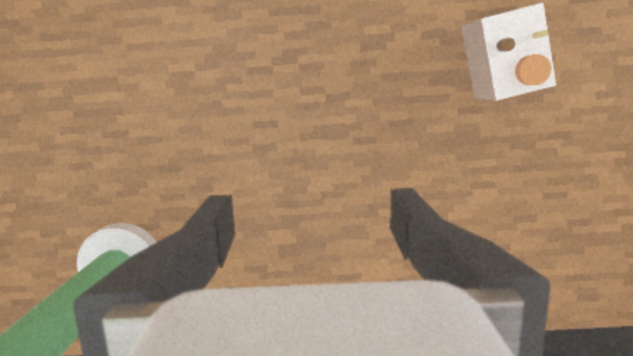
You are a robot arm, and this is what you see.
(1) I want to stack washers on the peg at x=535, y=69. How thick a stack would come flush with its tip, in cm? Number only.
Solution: 1.0
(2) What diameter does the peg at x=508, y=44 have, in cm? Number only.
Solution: 1.2
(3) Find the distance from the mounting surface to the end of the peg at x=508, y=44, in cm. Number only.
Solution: 1.1
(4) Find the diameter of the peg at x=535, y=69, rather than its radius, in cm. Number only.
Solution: 2.8
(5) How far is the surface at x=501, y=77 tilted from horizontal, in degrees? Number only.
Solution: 1
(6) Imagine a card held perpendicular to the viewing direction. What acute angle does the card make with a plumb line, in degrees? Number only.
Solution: 76
